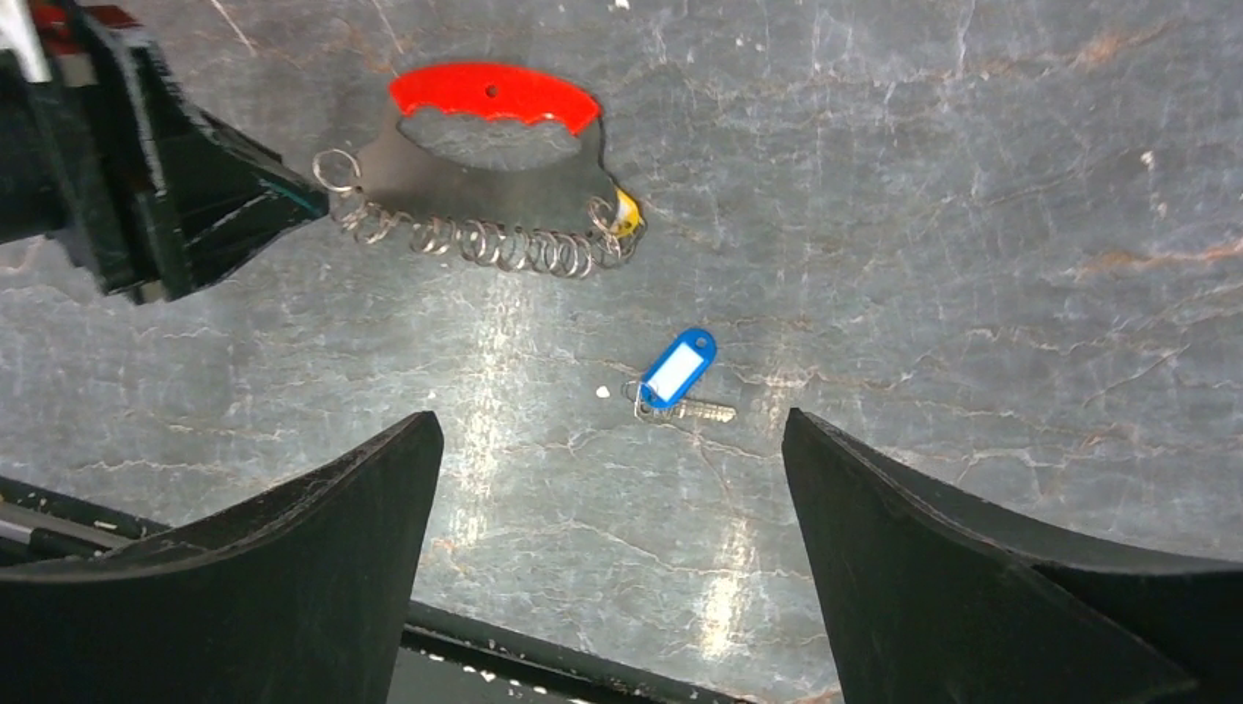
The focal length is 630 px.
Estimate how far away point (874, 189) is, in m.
0.32
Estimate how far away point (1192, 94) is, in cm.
29.3
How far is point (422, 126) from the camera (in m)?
0.34
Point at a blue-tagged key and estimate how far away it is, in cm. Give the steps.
Pixel: (679, 367)
Edges: (647, 404), (708, 335)
Apparent size = sqrt((708 - 647)^2 + (404 - 335)^2) = 92 px
Physical size ≈ 4.9 cm
Depth = focal length * physical size / apparent size = 630 * 4.9 / 92 = 33.6 cm
